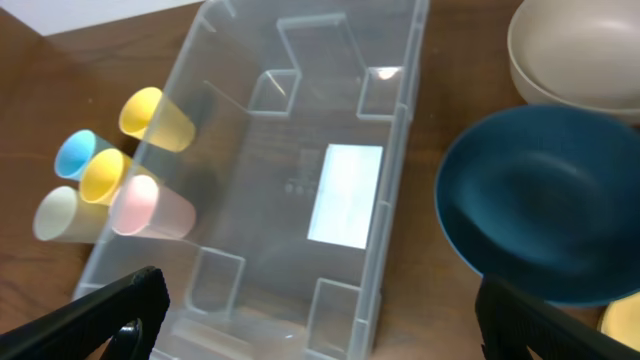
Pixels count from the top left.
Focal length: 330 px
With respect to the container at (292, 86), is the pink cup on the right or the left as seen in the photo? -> left
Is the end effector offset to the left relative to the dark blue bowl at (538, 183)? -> yes
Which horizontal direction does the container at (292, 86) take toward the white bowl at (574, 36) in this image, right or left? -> right
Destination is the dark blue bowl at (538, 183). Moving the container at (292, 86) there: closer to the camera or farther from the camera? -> closer
